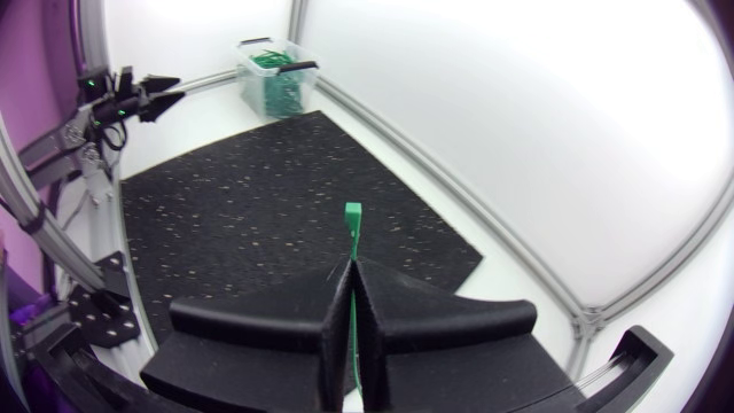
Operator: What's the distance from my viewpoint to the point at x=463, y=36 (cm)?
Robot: 46.3 cm
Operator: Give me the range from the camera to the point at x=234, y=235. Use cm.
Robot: 41.9 cm
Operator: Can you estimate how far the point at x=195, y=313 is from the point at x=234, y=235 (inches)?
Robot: 16.9 in
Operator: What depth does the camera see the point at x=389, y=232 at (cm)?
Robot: 49.5 cm
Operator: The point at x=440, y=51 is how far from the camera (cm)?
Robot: 52.5 cm
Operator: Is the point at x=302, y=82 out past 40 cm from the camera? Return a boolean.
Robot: true
